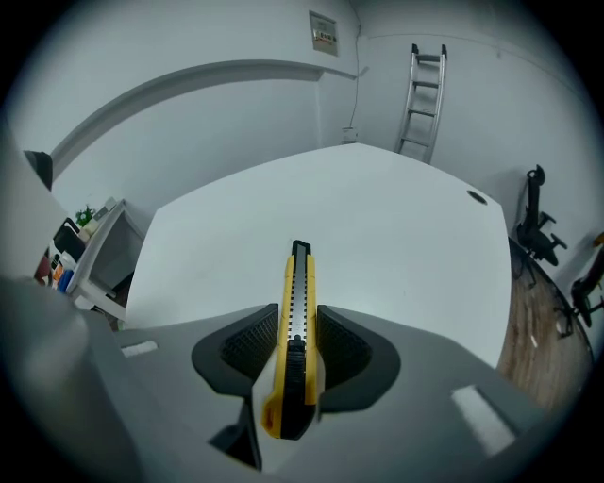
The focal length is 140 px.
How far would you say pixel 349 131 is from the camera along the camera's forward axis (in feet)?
6.647

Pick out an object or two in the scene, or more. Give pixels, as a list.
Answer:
- white rectangular table (377, 226)
- yellow-and-black plastic utility knife (297, 292)

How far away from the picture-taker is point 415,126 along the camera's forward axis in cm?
133.5
